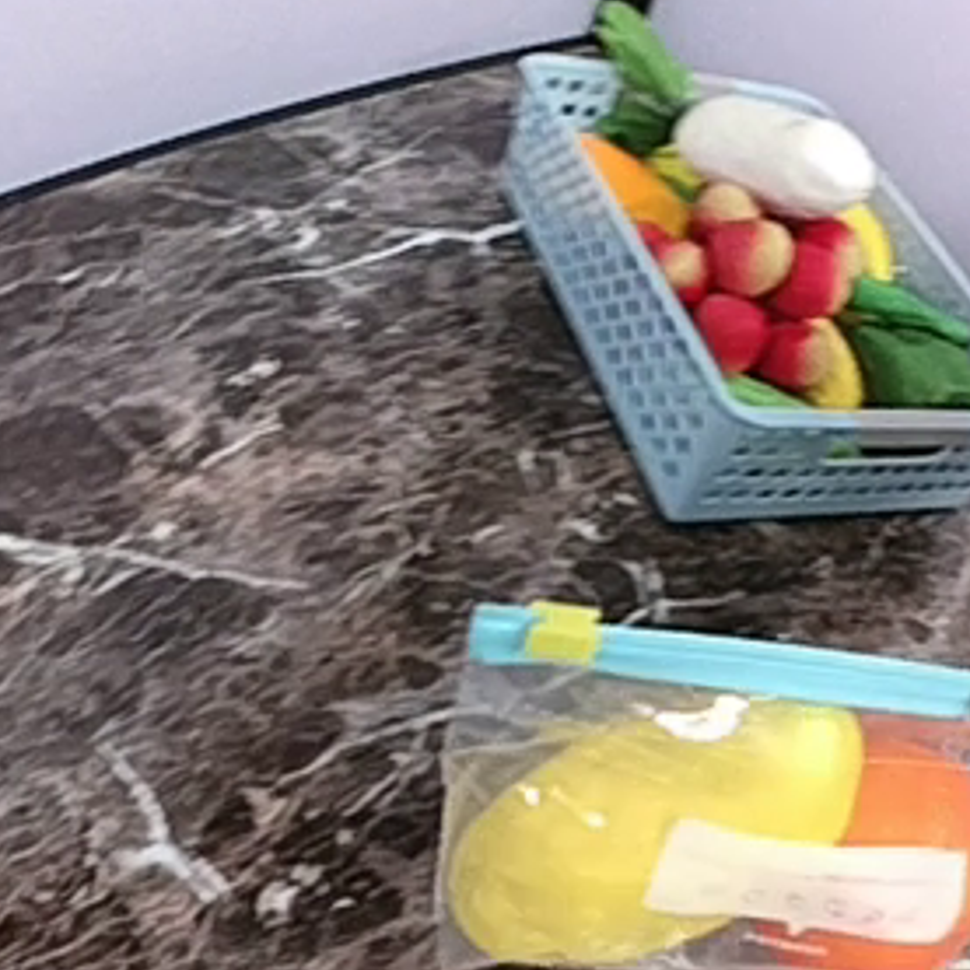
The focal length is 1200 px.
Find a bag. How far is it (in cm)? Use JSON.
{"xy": [677, 803], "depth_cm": 26.4}
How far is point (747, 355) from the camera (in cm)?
53.8
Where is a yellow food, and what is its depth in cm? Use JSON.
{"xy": [551, 866], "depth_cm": 26.0}
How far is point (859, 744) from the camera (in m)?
0.274
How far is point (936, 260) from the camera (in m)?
0.621
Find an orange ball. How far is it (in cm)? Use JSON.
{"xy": [919, 796], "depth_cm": 27.7}
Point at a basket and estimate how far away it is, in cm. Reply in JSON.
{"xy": [716, 460], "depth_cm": 50.7}
